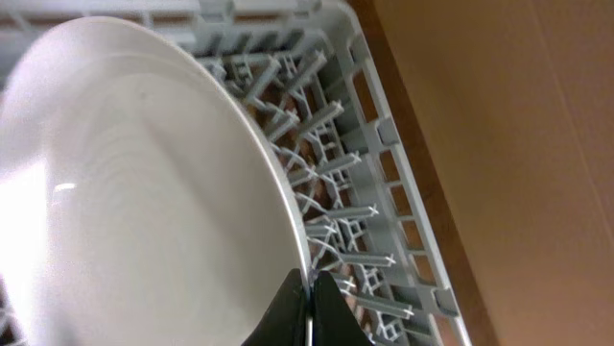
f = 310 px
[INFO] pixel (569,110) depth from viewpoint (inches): 12
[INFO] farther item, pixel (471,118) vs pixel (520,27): pixel (471,118)
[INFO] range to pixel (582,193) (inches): 13
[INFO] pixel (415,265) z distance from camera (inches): 14
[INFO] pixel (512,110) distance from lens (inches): 14
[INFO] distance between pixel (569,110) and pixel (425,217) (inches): 7
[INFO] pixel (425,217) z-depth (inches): 13
